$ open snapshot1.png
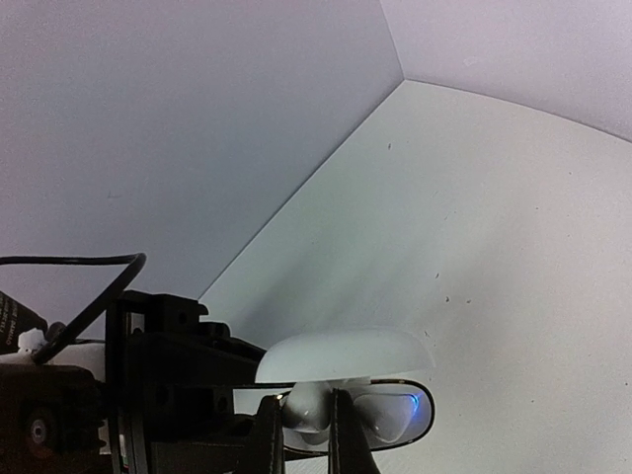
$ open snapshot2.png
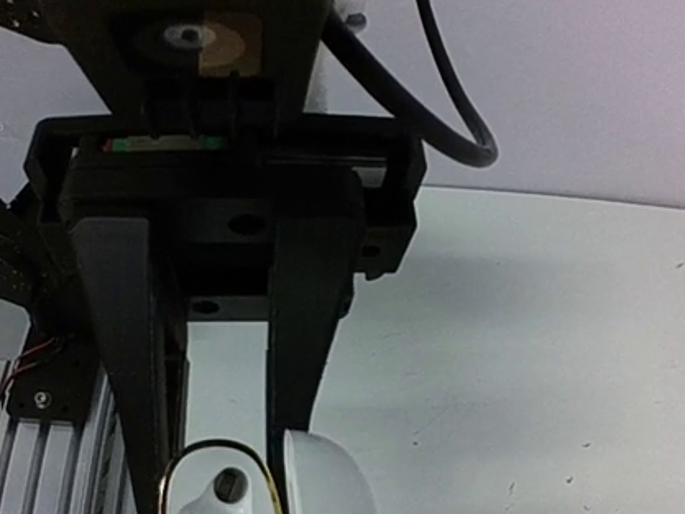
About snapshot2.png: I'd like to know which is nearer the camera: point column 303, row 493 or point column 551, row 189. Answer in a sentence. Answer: Weighing point column 303, row 493 against point column 551, row 189 for camera distance, the nearer is point column 303, row 493.
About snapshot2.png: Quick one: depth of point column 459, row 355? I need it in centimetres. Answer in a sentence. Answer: The camera sees point column 459, row 355 at a depth of 45.5 centimeters.
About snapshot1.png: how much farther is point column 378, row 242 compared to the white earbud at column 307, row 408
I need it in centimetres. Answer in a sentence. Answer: Seen from the camera, point column 378, row 242 lies further off than the white earbud at column 307, row 408 by about 37.0 centimeters.
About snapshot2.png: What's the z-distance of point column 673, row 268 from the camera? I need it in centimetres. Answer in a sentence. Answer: The camera sees point column 673, row 268 at a depth of 53.3 centimeters.
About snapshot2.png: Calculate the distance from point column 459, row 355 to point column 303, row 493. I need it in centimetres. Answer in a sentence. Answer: The estimated distance from point column 303, row 493 to point column 459, row 355 is 37.9 centimeters.
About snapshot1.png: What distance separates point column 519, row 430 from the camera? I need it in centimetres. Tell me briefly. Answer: The depth of point column 519, row 430 is 25.9 centimeters.
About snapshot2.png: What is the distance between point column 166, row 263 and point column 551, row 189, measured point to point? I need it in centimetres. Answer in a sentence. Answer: As the crow flies, point column 166, row 263 to point column 551, row 189 is 53.6 centimeters.
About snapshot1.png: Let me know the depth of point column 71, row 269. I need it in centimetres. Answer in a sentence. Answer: The camera sees point column 71, row 269 at a depth of 37.2 centimeters.
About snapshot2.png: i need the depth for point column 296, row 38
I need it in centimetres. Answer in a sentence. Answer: Looking through the camera, point column 296, row 38 is about 7.2 centimeters away.
